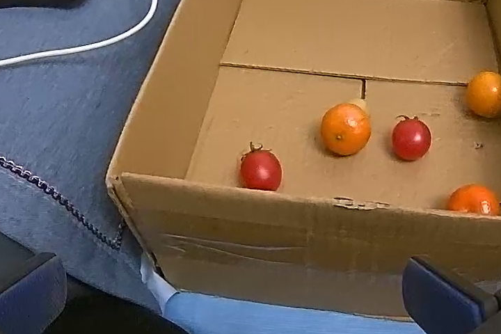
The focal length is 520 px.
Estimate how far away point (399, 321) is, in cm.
34.5
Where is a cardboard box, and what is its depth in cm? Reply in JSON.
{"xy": [307, 9], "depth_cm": 53.2}
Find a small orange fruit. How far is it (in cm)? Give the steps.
Location: (346, 125)
Edges: (345, 103), (345, 155)
Apparent size = 155 - 103 = 52 px
True size ≈ 4.0 cm
Distance = focal length · true size / apparent size = 520 · 4.0 / 52 = 40.0 cm
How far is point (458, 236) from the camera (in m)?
0.259
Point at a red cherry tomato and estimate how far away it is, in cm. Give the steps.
Location: (412, 135)
Edges: (411, 118), (411, 161)
Apparent size = 161 - 118 = 43 px
True size ≈ 3.3 cm
Distance = focal length · true size / apparent size = 520 · 3.3 / 43 = 39.9 cm
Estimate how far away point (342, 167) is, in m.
0.405
